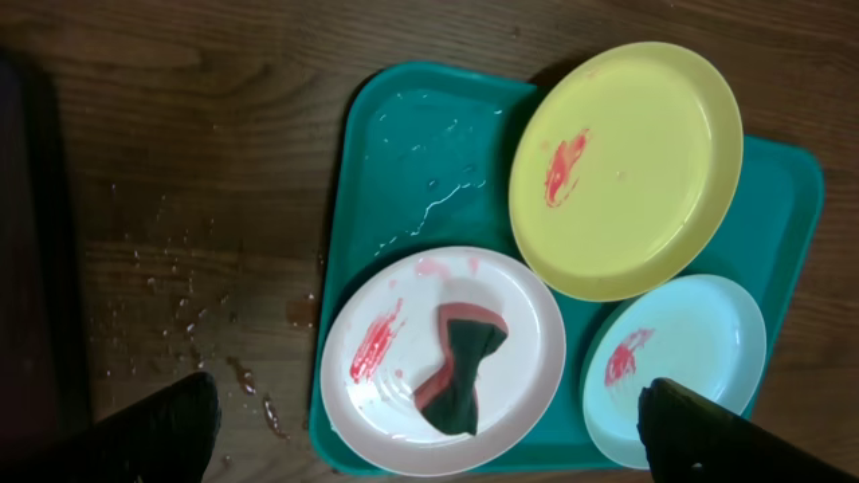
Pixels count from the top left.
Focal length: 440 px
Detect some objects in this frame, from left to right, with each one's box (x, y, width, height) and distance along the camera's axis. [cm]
1. teal tray: [309, 62, 515, 413], 30.0 cm
2. white plate: [321, 247, 244, 229], 32.3 cm
3. yellow plate: [510, 43, 232, 258], 32.7 cm
4. white plate: [583, 275, 183, 195], 39.7 cm

